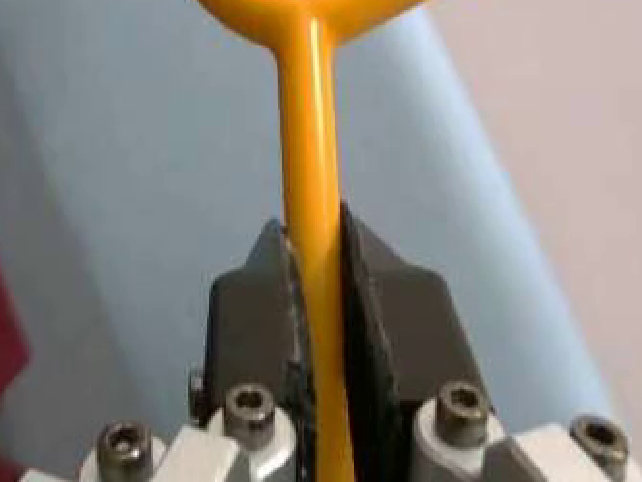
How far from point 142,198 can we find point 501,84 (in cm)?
37.9

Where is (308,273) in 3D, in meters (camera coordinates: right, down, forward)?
(-0.003, 0.005, 0.124)

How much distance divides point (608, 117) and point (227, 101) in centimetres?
37.3

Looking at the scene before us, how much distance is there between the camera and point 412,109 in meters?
0.566

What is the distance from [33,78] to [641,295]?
63.3 centimetres

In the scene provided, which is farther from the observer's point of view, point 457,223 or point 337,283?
point 457,223

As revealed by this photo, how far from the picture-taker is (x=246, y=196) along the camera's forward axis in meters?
0.586

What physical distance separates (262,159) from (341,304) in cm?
47.0

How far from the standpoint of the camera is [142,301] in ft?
1.981

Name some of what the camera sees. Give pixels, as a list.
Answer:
- hanger (312, 132)

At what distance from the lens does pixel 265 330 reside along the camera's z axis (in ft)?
0.336

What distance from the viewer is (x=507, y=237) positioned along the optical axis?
55.8 cm

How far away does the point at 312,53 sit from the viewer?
0.410 feet

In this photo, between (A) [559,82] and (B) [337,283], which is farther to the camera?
(A) [559,82]

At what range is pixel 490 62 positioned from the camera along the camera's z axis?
67.9 cm

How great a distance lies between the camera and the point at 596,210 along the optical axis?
651mm

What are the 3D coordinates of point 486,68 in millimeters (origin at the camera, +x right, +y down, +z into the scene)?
(170, -134, 680)
